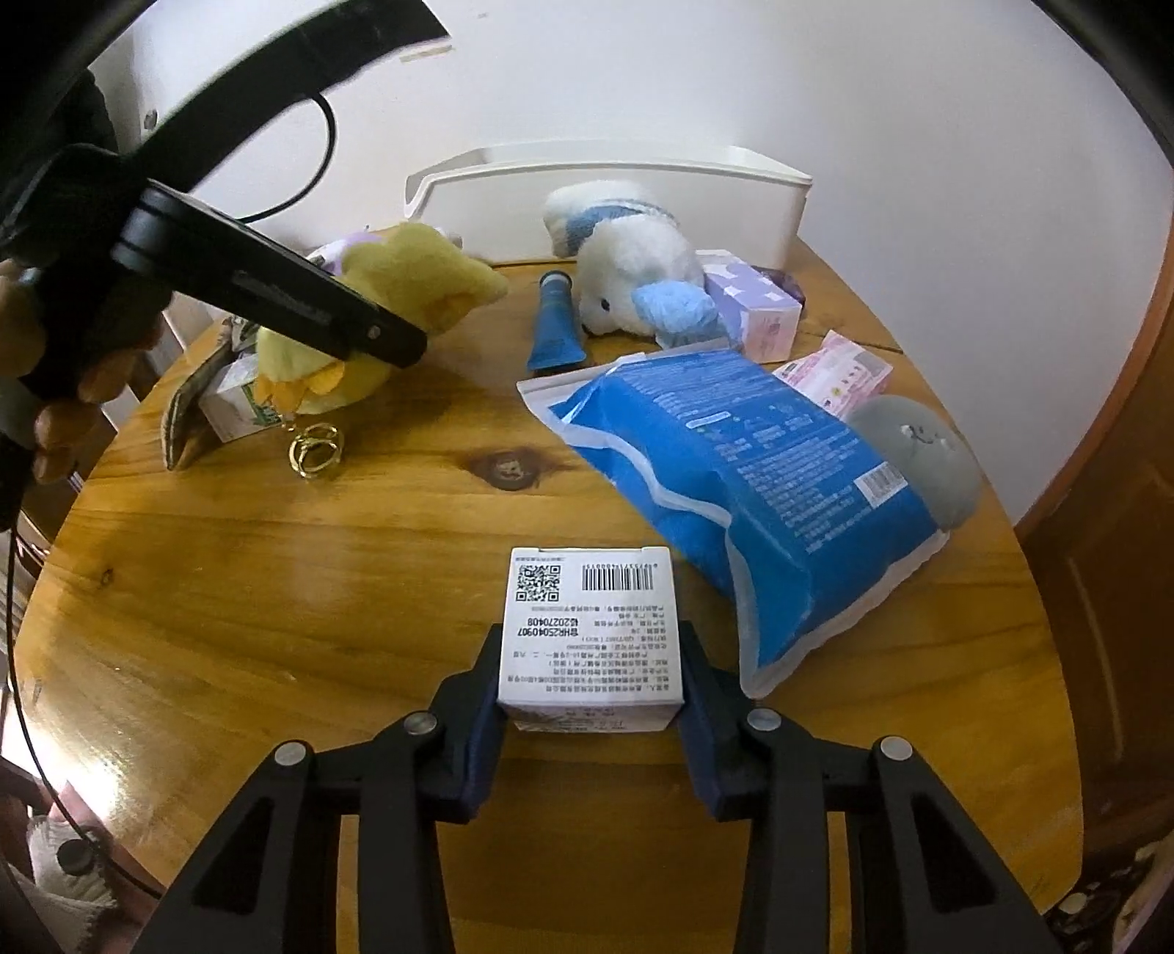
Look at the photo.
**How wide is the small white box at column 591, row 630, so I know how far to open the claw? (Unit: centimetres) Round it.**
Roughly 4 cm

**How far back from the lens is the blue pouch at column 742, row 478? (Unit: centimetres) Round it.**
Roughly 11 cm

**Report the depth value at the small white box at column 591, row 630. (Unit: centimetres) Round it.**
Roughly 10 cm

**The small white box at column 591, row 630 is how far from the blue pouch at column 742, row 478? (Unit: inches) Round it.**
Roughly 2 in

